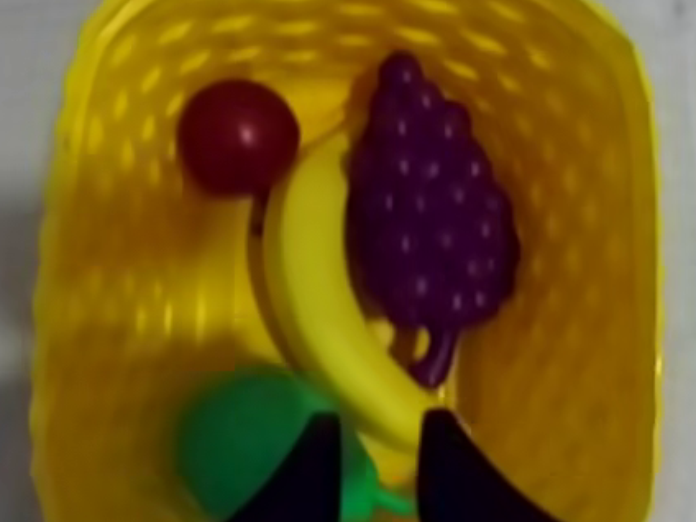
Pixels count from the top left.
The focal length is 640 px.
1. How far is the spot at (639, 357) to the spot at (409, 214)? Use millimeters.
Close to 104 mm.
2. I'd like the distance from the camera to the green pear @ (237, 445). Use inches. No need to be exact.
About 9 in from the camera.
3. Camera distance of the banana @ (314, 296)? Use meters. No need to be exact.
The banana @ (314, 296) sits about 0.26 m away.
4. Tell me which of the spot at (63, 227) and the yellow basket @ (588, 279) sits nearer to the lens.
The spot at (63, 227) is closest.
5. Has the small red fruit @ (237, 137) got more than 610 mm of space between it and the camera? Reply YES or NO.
NO
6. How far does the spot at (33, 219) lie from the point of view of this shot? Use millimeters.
About 297 mm from the camera.
